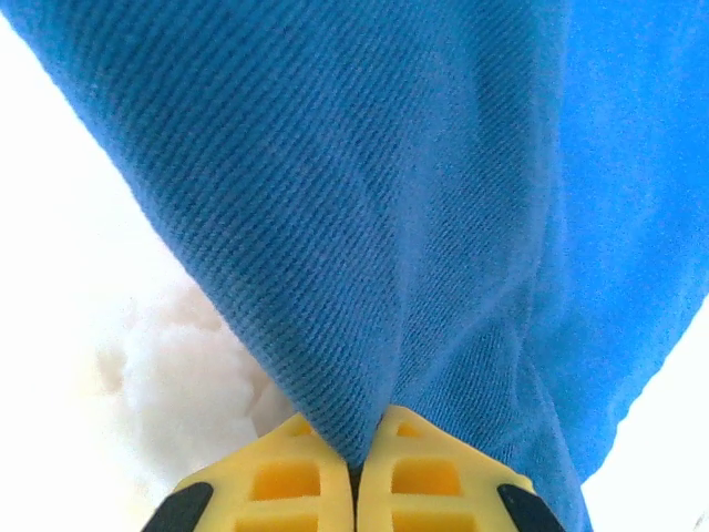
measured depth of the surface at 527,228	5 in.
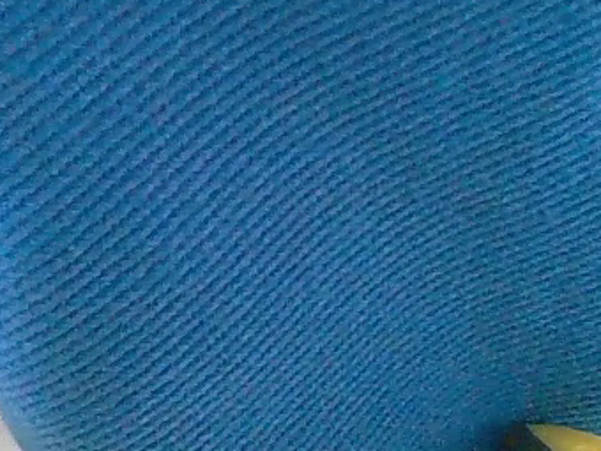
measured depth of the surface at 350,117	3 in.
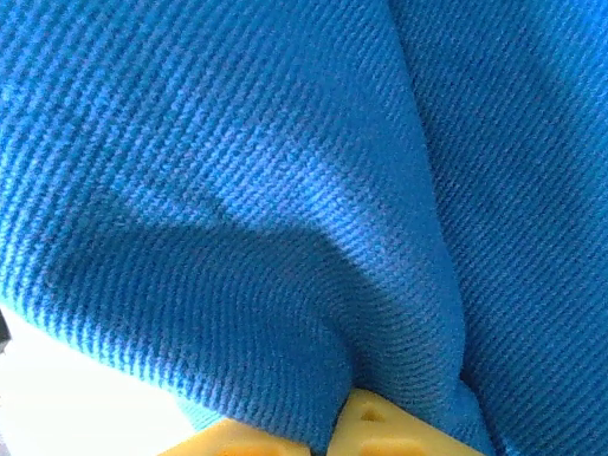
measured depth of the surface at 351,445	3 in.
